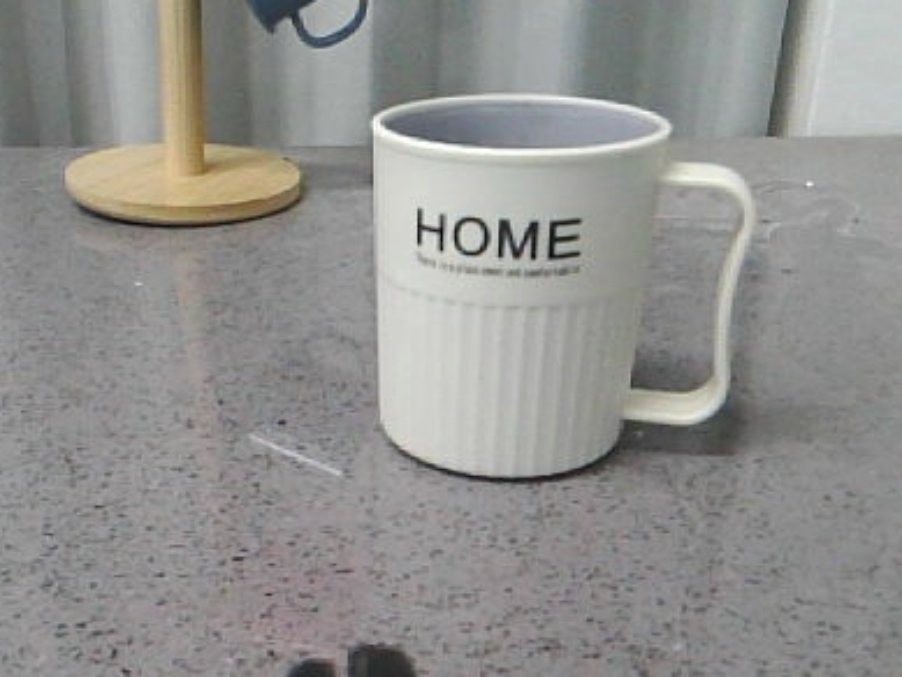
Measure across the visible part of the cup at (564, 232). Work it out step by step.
Actual size ≈ 11.6 cm
Edge pixels: (562, 97), (569, 470)
Size in pixels = sqrt((569 - 562)^2 + (470 - 97)^2) = 373 px
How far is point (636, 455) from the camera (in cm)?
34.8
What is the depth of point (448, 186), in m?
0.297
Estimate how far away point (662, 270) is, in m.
0.510
